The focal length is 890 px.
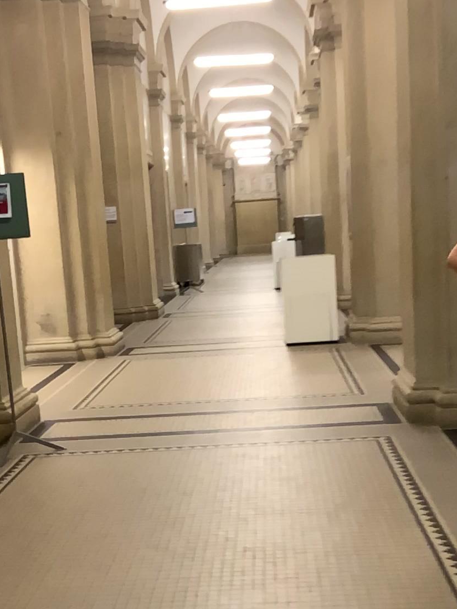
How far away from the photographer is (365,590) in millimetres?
3314

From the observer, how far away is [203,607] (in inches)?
128

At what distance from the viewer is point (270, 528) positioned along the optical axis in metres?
4.04

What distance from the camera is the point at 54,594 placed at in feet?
11.3

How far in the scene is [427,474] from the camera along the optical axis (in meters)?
4.73

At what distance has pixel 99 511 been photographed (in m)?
4.41
